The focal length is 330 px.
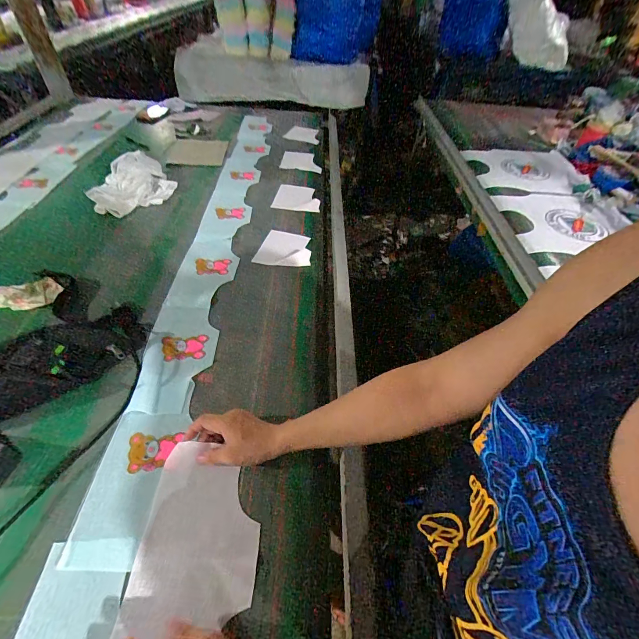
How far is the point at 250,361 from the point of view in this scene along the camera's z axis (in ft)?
2.18

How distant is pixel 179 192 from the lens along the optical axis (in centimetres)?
101.1

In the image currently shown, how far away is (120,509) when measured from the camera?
467 millimetres

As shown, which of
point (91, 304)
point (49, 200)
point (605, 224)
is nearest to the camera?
point (91, 304)

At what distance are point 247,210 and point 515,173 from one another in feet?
3.24

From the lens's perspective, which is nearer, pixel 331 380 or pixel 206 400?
pixel 206 400

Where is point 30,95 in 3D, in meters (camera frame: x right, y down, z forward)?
(-1.382, -1.075, 1.605)

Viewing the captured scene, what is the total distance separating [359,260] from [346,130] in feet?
2.54

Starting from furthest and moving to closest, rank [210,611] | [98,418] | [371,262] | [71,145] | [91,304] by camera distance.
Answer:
[371,262] > [71,145] > [91,304] > [98,418] > [210,611]

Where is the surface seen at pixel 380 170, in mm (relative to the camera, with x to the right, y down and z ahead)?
(379, -925, 2073)

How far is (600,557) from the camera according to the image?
0.667ft

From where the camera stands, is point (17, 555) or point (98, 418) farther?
point (98, 418)

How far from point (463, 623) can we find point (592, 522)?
0.17m

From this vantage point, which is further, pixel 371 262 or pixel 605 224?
pixel 371 262

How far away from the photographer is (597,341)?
8.92 inches

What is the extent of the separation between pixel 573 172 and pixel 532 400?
4.271 feet

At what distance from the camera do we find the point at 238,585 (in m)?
0.42

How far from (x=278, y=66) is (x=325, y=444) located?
2.16 m

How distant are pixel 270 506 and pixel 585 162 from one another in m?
1.49

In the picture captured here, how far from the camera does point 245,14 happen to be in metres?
1.82

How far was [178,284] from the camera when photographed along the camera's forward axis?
0.77m

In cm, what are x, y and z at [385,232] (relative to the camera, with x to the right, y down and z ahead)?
(44.8, -59.1, 227.4)

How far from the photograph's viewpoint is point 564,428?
248 millimetres
